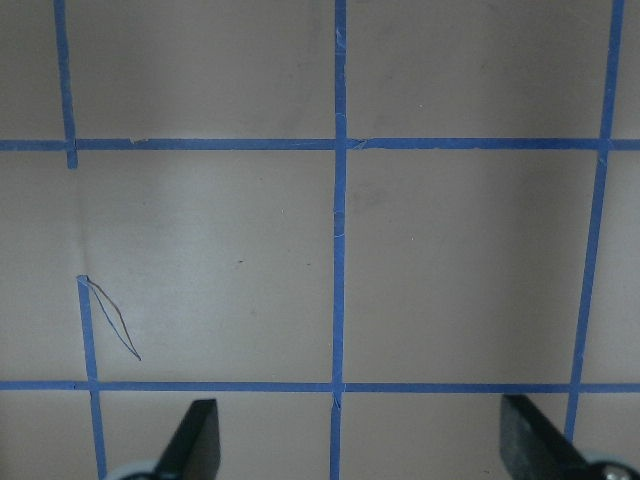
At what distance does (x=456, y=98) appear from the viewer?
412mm

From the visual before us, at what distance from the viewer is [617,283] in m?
0.44

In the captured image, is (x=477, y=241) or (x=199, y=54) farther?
(x=477, y=241)

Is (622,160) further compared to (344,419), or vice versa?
(344,419)

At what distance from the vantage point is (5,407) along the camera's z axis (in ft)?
1.55

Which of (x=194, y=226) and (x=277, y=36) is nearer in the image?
(x=277, y=36)

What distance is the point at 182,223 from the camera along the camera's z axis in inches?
17.15

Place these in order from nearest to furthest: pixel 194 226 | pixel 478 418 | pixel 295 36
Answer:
pixel 295 36
pixel 194 226
pixel 478 418

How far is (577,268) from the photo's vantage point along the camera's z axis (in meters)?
0.44

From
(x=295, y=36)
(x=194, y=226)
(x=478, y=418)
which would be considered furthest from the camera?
(x=478, y=418)

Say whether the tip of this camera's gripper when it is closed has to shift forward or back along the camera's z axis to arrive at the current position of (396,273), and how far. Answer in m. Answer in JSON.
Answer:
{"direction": "forward", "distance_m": 0.283}

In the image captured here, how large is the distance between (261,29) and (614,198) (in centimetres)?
35.4

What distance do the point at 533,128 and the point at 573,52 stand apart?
71 millimetres

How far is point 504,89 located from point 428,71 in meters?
0.07

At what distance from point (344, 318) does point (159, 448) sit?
0.783 ft

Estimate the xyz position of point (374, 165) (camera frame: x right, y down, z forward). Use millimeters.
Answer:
(48, -68, 424)

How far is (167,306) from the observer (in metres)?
0.45

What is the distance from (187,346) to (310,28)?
318mm

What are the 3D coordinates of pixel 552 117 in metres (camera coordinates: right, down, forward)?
(0.206, -0.109, 0.414)

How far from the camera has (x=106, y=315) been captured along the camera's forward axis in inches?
17.79

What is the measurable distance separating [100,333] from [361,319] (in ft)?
0.84

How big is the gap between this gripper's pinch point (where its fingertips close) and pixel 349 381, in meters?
0.32

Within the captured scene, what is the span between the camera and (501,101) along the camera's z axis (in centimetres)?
41.2

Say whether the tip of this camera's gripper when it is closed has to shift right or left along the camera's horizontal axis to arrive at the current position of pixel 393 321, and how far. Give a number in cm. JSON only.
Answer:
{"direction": "right", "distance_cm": 5.8}

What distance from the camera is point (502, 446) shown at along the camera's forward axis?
0.14 meters

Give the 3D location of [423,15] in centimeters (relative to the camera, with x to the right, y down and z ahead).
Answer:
(8.7, -19.3, 39.9)

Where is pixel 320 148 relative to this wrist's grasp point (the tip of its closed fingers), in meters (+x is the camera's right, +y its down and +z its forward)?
(-0.013, -0.141, 0.261)
